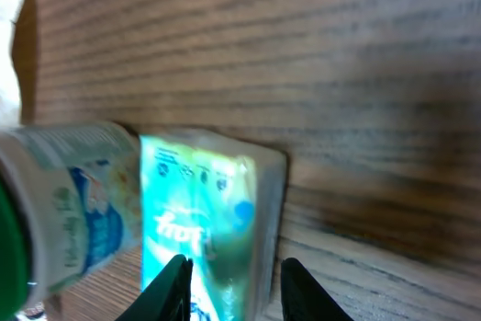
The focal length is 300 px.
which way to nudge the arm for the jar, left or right left
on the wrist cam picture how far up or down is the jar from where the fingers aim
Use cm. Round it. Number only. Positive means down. -2
